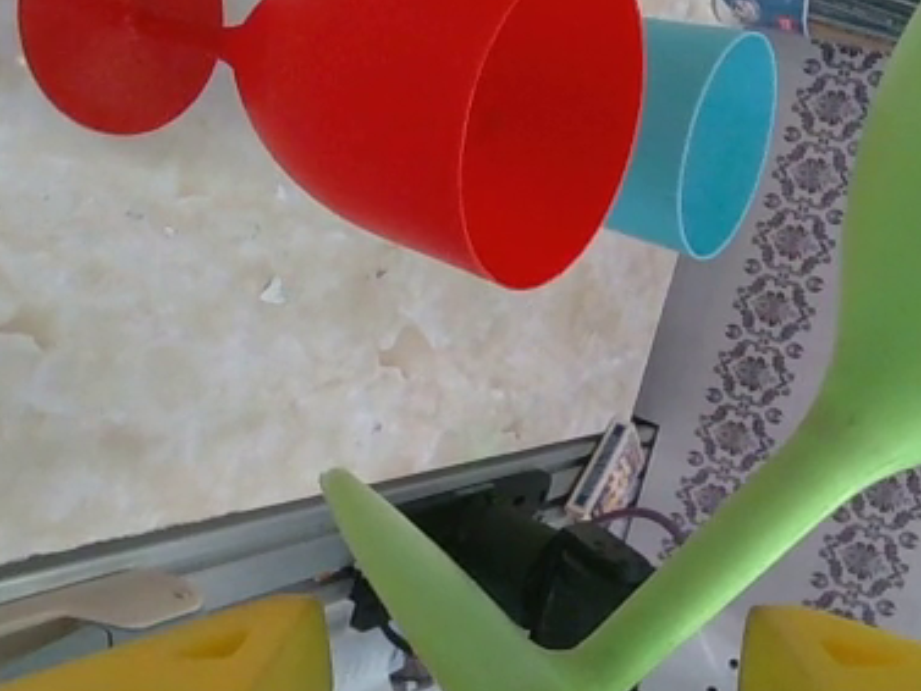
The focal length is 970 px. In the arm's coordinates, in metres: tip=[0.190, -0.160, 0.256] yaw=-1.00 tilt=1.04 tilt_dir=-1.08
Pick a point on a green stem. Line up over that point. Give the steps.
Green stem: at (741, 545)
Going straight down, the gripper lands at: (536, 646)
Offset right in the picture: about 0.026 m
Offset up in the picture: about -0.004 m
Picture right, in the arm's axes = (cos(yaw), sin(yaw)) = (cos(-1.00), sin(-1.00)) = (0.540, -0.841)
Picture up, in the arm's axes = (-sin(yaw), cos(yaw)) = (0.841, 0.540)
Move = offset right * picture right + offset up * picture up = 0.026 * (0.540, -0.841) + (-0.004) * (0.841, 0.540) = (0.011, -0.024) m
New position = tip + move = (0.190, -0.160) + (0.011, -0.024) = (0.201, -0.184) m
Length of the move = sqrt(0.011^2 + (-0.024)^2) = 0.026 m
Already lined up (within 0.02 m)? 0.026 >= 0.02, so no
